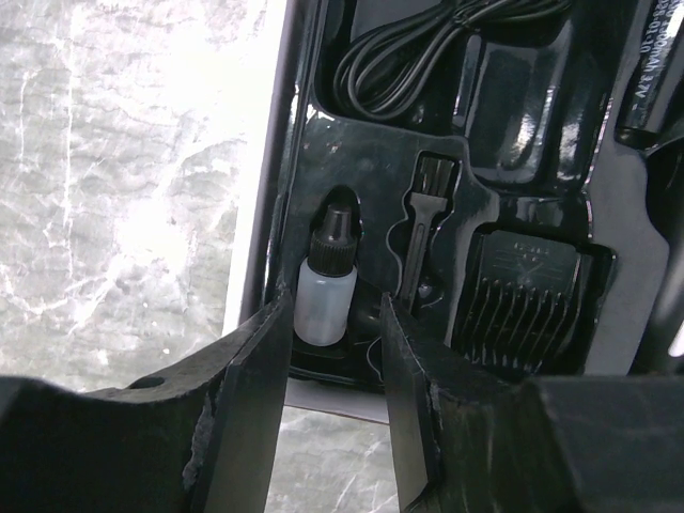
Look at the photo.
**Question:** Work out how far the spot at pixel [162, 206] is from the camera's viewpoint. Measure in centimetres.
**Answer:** 20.2 cm

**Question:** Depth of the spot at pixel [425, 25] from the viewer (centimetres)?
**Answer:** 16.0 cm

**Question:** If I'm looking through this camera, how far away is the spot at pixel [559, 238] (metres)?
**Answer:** 0.156 m

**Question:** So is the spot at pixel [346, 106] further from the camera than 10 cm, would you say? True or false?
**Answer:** true

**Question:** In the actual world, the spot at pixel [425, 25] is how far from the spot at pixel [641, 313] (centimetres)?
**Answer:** 13.6 cm

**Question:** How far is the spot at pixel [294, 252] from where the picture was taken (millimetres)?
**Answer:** 149 mm

